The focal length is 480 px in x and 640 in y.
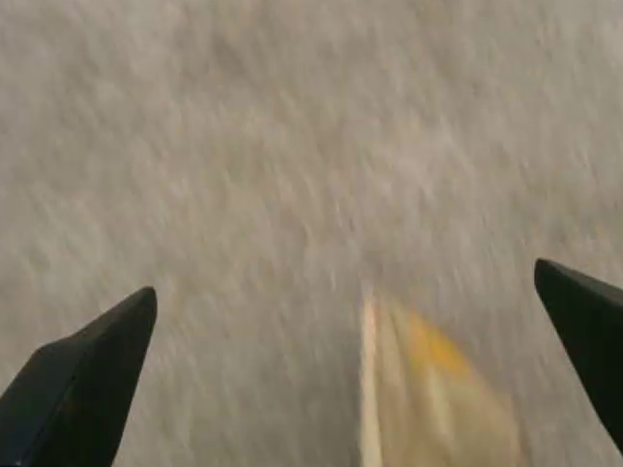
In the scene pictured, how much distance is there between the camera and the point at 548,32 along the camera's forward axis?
249 mm

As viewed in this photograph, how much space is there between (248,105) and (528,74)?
14.0cm

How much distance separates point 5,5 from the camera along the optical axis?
0.26 meters

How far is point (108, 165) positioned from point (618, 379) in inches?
7.94

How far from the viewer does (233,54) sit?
24.3 centimetres

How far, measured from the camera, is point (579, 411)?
0.17 meters

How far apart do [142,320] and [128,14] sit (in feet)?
0.60

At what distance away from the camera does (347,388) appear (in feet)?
0.60

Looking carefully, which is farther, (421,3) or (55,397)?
(421,3)

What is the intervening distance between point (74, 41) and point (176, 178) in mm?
92

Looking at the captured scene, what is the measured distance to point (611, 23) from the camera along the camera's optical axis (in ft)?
0.82

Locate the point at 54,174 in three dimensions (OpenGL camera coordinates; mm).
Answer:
(-117, 20, -216)

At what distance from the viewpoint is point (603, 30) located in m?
0.25

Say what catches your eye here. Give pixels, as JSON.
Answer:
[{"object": "paper scrap", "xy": [435, 442]}]

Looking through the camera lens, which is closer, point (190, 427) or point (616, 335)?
point (616, 335)

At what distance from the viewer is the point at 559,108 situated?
0.750ft

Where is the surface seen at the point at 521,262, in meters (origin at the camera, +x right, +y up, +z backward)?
(0.088, -0.009, -0.200)

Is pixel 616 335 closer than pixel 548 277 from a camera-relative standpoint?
Yes
